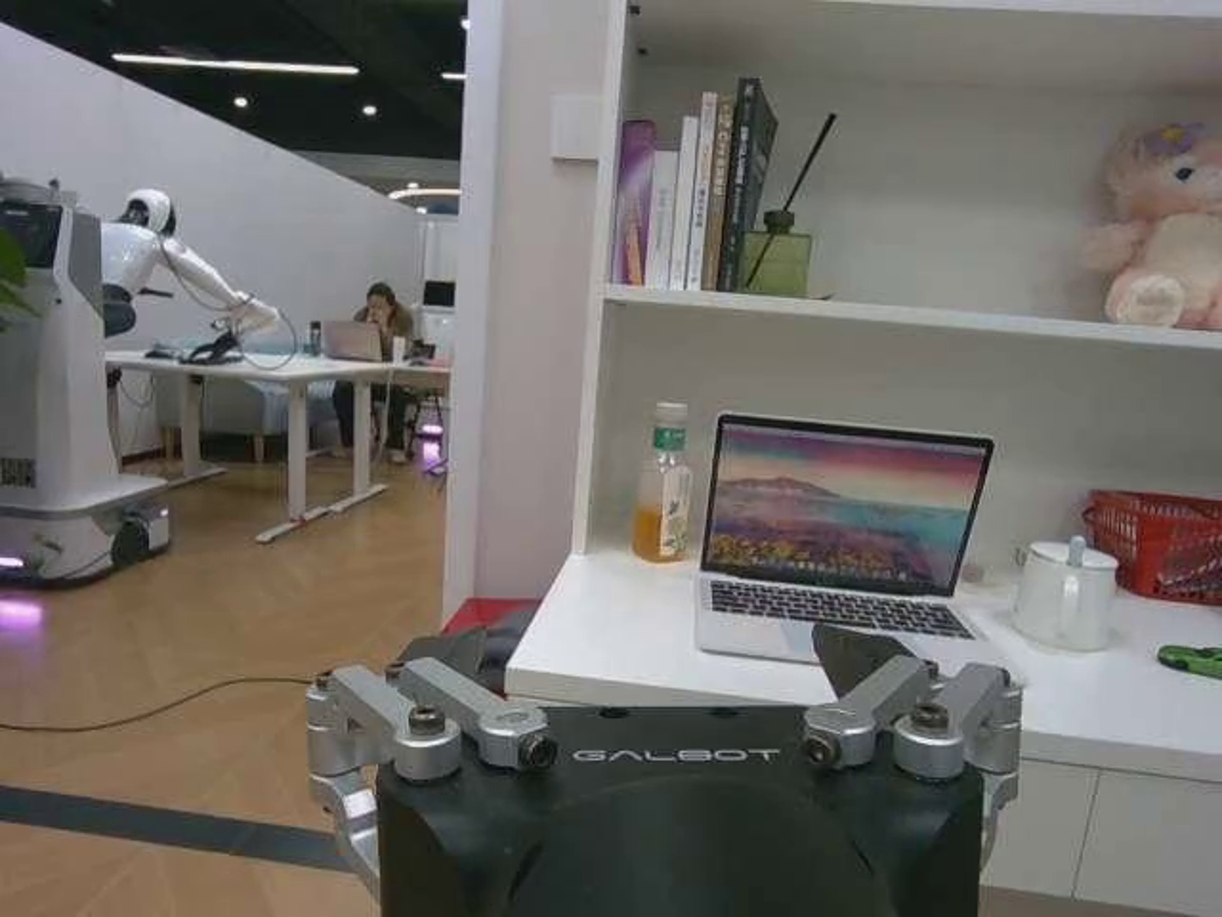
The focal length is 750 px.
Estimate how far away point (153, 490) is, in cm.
290.8
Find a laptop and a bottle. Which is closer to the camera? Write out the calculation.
Laptop: at (837, 524), depth ~ 86.3 cm
Bottle: at (663, 495), depth ~ 95.2 cm
Comparison: 86.3 < 95.2
Closer: laptop
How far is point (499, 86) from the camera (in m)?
1.11
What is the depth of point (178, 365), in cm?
323.6
